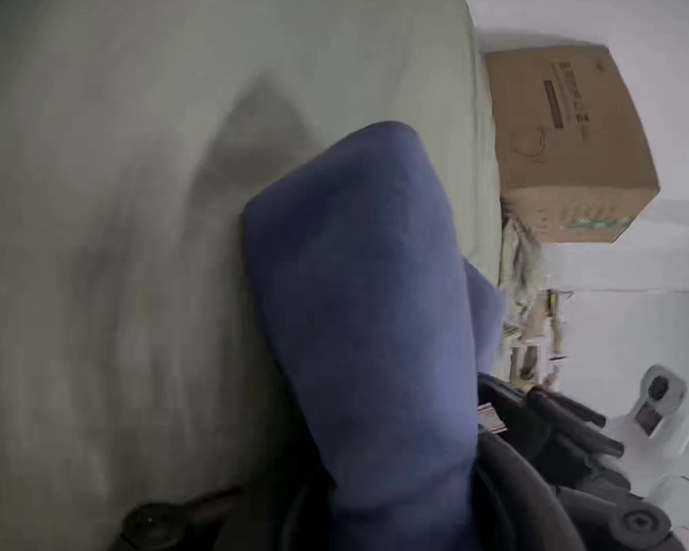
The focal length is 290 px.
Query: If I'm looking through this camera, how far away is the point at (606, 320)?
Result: I'd say 2048 mm.
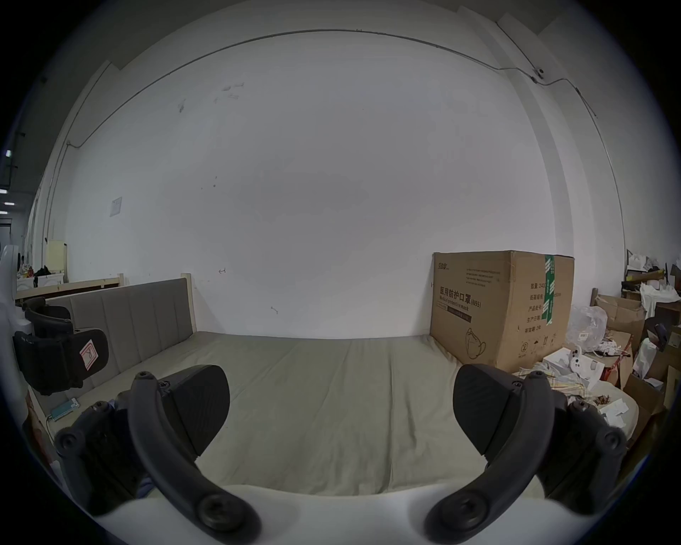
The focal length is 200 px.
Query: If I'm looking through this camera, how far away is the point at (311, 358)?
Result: I'd say 860 mm.
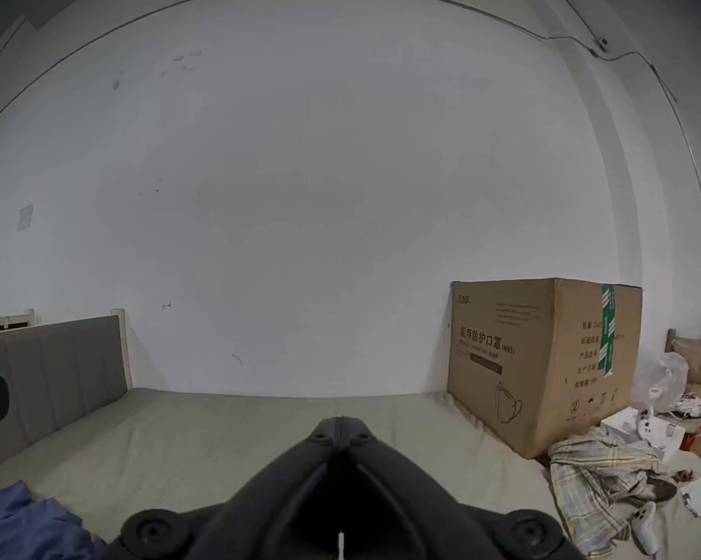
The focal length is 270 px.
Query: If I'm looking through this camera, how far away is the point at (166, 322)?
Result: I'd say 1016 mm.
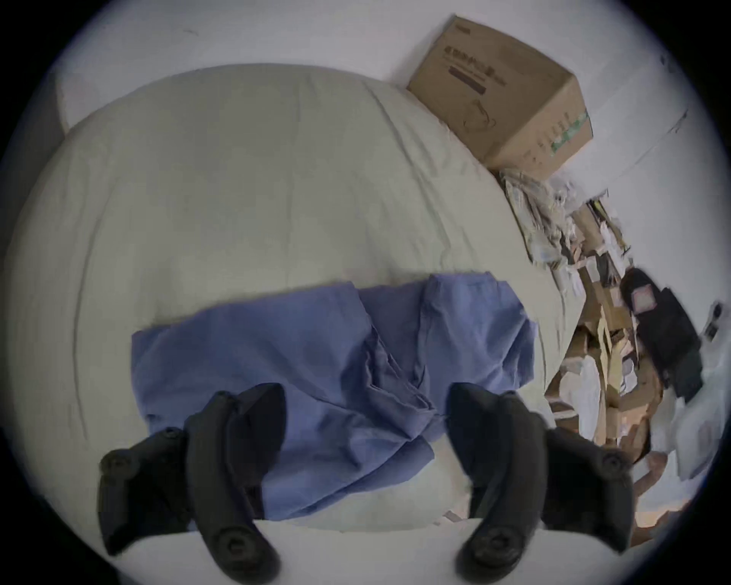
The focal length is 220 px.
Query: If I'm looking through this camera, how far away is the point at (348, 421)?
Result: I'd say 159 mm.
